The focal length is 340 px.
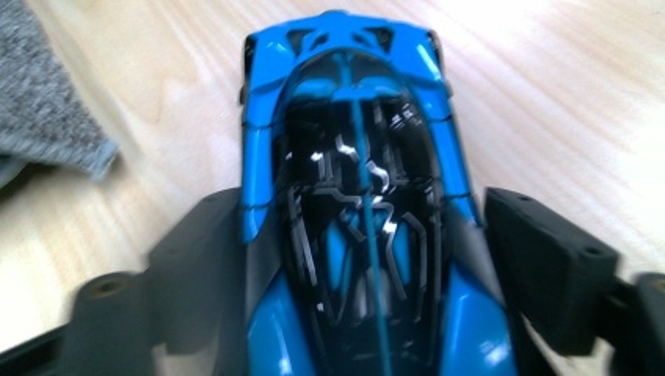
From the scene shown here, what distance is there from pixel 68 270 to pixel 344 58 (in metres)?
0.105

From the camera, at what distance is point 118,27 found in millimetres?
154

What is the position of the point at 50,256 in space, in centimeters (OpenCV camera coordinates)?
(-8.8, 2.2, 10.6)

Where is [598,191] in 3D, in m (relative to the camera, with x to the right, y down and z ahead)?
(0.092, 0.002, 0.117)

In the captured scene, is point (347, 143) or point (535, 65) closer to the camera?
point (347, 143)

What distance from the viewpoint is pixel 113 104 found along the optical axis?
13.4cm

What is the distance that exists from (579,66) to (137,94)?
0.185 meters

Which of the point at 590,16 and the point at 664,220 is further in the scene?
the point at 590,16

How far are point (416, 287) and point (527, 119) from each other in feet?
0.320

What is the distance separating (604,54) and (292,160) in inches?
6.06

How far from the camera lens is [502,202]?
82 mm

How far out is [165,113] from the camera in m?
0.132

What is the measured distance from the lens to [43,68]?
104 millimetres

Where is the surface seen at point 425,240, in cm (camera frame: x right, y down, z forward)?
(2.0, 1.1, 7.3)

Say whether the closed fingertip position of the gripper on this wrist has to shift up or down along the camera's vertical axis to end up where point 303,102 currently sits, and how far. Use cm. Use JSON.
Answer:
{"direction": "up", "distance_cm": 2.8}

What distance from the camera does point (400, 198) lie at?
7.6cm

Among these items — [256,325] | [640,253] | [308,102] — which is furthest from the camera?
[640,253]

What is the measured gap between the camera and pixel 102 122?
13.0 cm

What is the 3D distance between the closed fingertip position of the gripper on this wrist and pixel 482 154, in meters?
0.051

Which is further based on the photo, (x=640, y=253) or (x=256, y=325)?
(x=640, y=253)

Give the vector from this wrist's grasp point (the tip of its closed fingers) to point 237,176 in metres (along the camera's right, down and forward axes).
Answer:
(-0.042, -0.010, 0.007)

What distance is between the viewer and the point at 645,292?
5.6cm

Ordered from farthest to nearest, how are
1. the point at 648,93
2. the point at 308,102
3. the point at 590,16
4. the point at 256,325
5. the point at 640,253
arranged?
the point at 590,16, the point at 648,93, the point at 640,253, the point at 308,102, the point at 256,325

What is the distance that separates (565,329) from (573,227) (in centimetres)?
2.0

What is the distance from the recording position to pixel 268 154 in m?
0.083

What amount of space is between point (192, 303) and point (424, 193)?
53 millimetres

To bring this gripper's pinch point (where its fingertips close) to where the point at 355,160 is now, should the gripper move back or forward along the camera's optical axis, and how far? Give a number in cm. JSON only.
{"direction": "back", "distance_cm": 3.5}
